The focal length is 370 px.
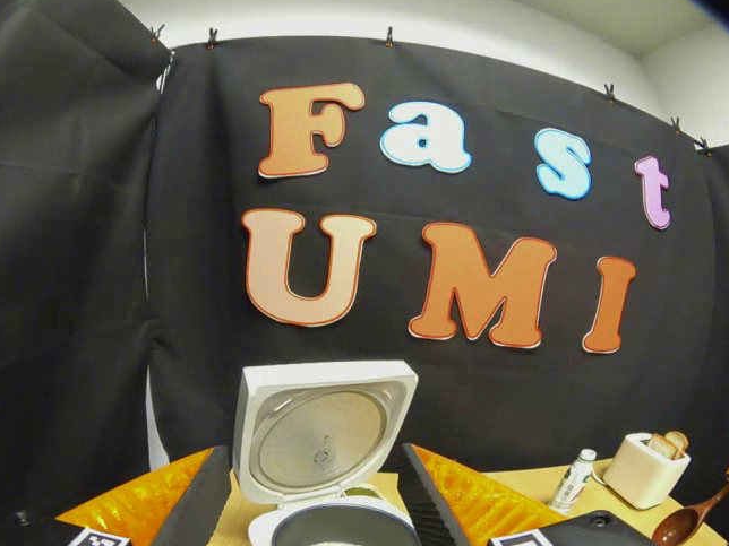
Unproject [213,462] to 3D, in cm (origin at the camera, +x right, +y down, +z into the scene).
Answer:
(-6.0, 8.8, 11.9)

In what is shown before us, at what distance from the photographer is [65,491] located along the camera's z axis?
0.424m

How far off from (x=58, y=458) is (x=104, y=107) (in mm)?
910

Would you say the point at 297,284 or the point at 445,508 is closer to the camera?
the point at 445,508

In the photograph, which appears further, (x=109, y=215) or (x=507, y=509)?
(x=109, y=215)

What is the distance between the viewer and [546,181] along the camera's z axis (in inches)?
31.61

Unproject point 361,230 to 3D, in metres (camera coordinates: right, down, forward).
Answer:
(-0.005, -0.111, 0.815)

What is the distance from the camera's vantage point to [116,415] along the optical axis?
2.216 feet

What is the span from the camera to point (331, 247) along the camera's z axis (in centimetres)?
82.1

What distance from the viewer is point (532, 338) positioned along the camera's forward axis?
0.793 m

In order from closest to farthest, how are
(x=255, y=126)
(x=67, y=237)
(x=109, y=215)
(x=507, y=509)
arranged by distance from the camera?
(x=507, y=509) → (x=67, y=237) → (x=109, y=215) → (x=255, y=126)

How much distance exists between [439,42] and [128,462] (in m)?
1.610

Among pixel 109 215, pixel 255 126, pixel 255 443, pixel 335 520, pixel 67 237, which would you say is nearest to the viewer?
pixel 255 443

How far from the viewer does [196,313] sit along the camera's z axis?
864mm

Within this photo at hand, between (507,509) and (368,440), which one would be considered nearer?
(507,509)

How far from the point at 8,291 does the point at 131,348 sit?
44.1cm

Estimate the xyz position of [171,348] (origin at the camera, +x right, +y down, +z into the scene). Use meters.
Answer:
(-0.522, 0.229, 0.862)

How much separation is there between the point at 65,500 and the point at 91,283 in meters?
0.572

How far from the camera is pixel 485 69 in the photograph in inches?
32.22

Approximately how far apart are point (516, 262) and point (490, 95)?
50.6cm

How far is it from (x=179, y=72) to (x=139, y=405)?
3.713ft

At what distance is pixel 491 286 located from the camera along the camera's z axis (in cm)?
80.0

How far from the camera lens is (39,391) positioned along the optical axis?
0.433 m
